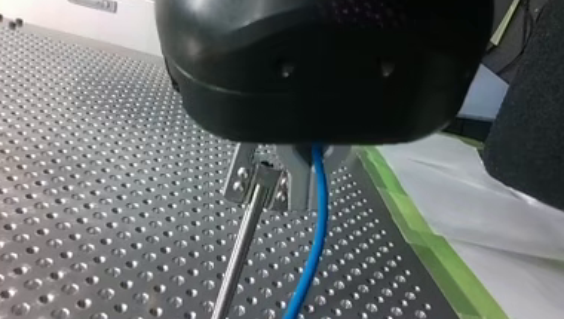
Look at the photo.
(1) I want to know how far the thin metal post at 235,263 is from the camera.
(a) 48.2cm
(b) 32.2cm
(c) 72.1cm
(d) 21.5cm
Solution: d
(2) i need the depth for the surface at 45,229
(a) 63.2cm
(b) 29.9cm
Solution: b
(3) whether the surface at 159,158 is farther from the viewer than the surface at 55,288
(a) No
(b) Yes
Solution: b
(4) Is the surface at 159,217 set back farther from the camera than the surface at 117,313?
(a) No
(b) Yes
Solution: b
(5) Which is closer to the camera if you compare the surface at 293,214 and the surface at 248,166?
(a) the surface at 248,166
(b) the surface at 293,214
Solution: a
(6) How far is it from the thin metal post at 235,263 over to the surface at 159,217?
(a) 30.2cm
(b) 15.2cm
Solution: b
